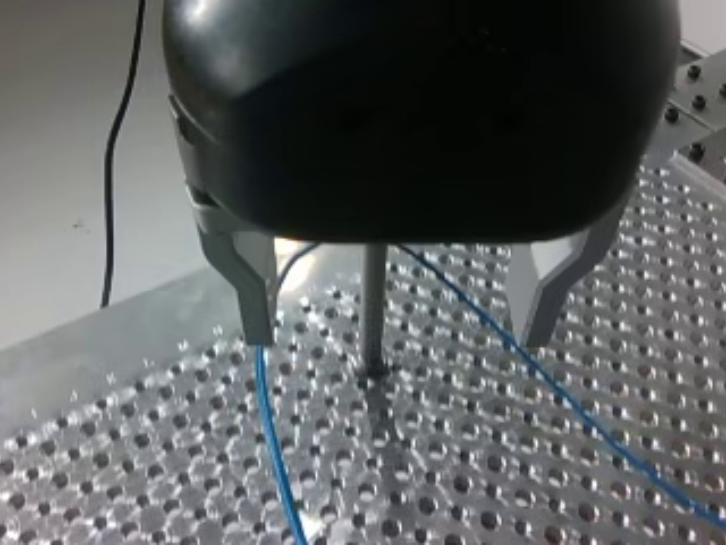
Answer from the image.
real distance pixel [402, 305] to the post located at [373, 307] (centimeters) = 7
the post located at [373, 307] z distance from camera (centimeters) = 33
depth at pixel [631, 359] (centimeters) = 37
